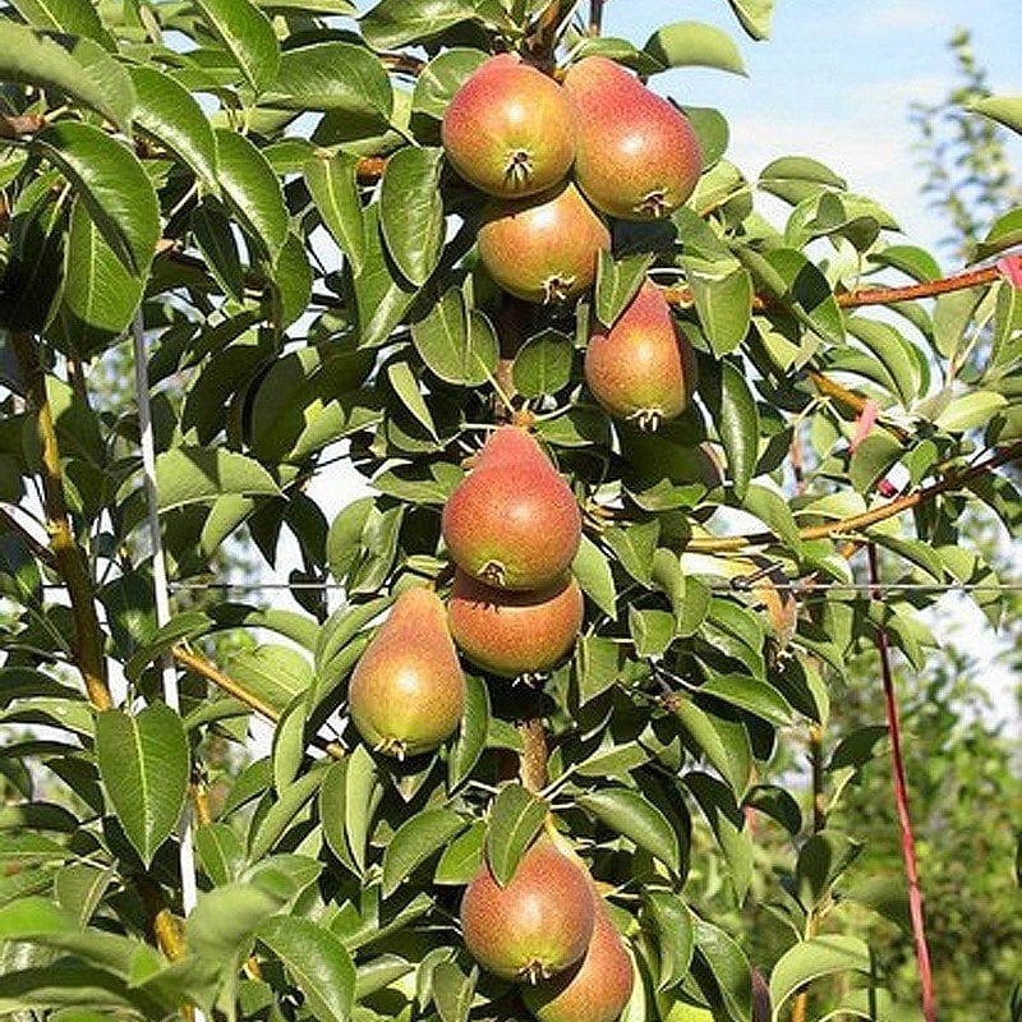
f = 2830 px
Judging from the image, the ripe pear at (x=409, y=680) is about 0.1 meters long.
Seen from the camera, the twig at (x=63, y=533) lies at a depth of 1.7 meters.
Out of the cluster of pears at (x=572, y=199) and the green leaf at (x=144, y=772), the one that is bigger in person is the cluster of pears.
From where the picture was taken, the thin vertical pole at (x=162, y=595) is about 1.6 meters away.
